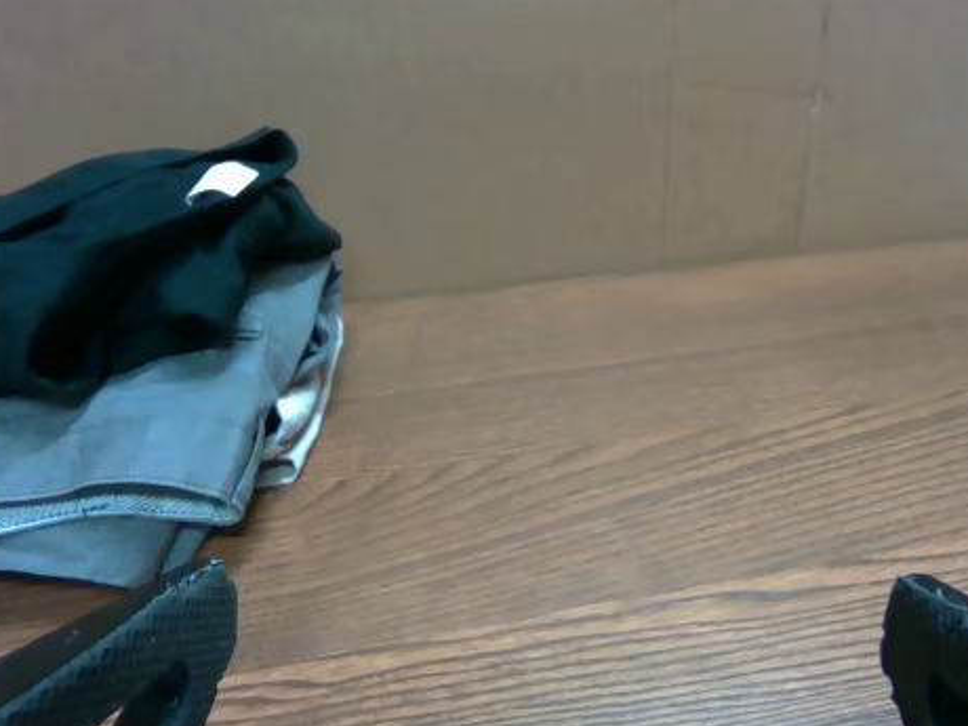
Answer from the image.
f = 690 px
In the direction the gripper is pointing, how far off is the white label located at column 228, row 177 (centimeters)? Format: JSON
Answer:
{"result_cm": 29.3}
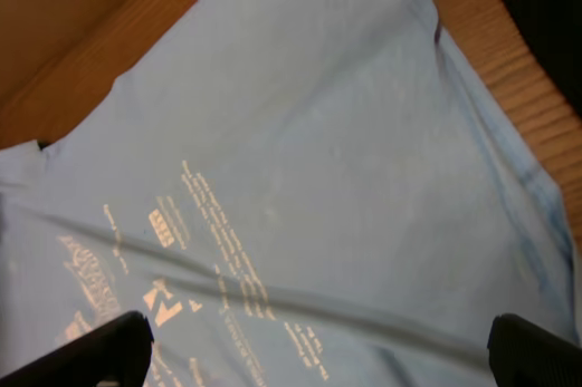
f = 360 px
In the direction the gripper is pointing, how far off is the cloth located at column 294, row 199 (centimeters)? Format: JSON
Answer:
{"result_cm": 21.6}
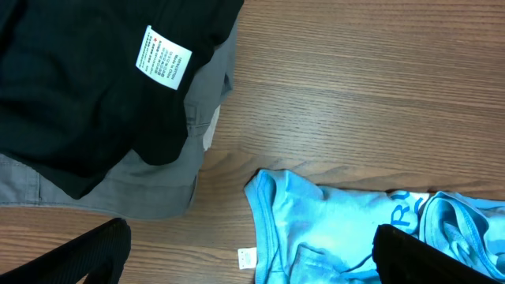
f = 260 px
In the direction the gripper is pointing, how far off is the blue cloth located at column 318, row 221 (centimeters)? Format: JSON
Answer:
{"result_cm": 17.4}
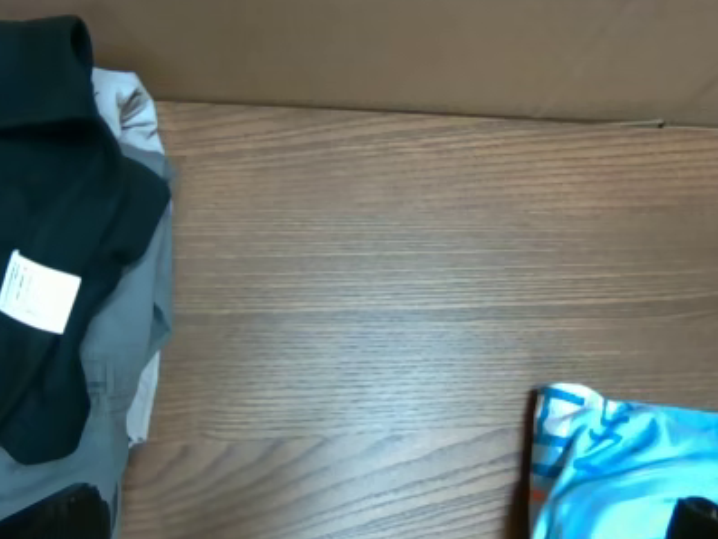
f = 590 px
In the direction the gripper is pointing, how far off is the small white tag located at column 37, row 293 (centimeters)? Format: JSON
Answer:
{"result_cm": 15.4}
